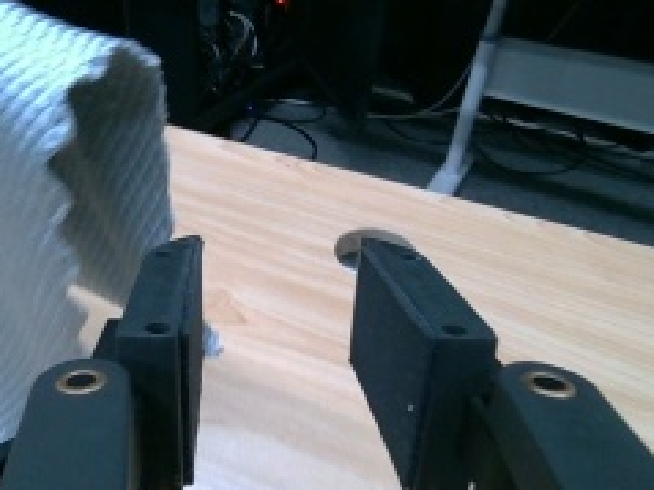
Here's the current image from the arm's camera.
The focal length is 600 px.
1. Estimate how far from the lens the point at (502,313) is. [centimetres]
34 centimetres
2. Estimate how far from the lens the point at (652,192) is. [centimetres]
174 centimetres
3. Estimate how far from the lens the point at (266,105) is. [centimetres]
199 centimetres
